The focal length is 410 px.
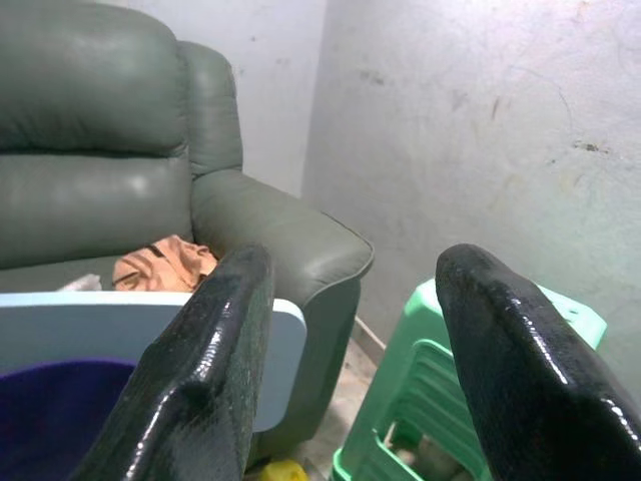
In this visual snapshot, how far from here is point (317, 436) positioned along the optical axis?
1.080 meters

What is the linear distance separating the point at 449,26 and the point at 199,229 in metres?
0.793

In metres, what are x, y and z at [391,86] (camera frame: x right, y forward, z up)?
(0.205, 1.173, 0.433)

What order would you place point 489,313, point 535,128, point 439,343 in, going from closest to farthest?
point 489,313 < point 439,343 < point 535,128

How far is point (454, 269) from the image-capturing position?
92 millimetres

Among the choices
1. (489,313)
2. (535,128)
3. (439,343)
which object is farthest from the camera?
(535,128)

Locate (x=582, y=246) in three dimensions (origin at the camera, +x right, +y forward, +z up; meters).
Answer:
(0.499, 0.770, -0.018)

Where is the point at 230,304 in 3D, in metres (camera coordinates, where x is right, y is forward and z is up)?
(-0.015, 0.070, -0.012)

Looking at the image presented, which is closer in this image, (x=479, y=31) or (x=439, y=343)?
(x=439, y=343)

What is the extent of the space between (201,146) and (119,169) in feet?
0.725

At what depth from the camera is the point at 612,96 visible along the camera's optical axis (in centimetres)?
71.5

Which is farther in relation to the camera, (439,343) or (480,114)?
(480,114)

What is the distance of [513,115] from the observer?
86.7 centimetres

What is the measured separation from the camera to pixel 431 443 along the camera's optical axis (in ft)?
2.459

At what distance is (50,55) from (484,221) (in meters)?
1.033

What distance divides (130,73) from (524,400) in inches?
43.08

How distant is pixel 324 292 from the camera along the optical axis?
2.546ft

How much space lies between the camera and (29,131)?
89.5cm

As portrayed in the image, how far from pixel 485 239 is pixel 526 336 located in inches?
37.31

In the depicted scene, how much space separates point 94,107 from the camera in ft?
3.039

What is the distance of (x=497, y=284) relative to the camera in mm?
75

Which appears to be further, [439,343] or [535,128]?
[535,128]

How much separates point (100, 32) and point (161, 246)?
516 mm
